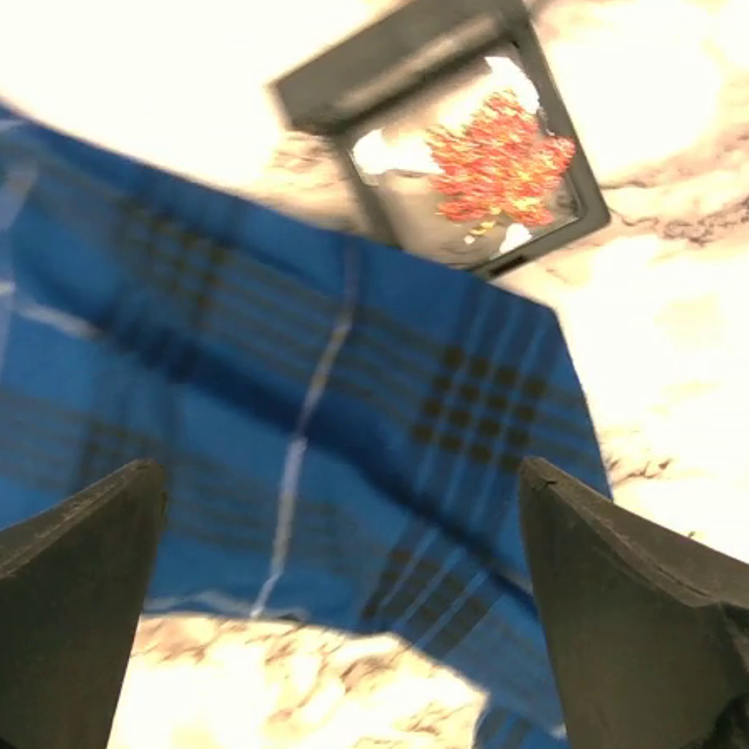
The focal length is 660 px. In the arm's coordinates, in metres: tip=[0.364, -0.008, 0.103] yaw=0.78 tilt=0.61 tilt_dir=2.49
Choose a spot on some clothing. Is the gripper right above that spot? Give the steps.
Clothing: at (51, 312)
Where the gripper would land: (366, 385)
Gap right in the picture ≈ -0.113 m
Gap up in the picture ≈ 0.024 m
Picture right, in the arm's axes = (cos(yaw), sin(yaw)) = (cos(0.78), sin(0.78)) = (0.711, 0.703)
Picture up, in the arm's axes = (-sin(yaw), cos(yaw)) = (-0.703, 0.711)
Move = gap right × picture right + gap up × picture up = -0.113 × (0.711, 0.703) + 0.024 × (-0.703, 0.711) = (-0.097, -0.062) m
Target = tip + move = (0.364, -0.008) + (-0.097, -0.062) = (0.267, -0.070) m
Distance to move = √((-0.097)² + (-0.062)²) = 0.115 m
Lined up (within 0.02 m)? 0.115 ≥ 0.02, so no
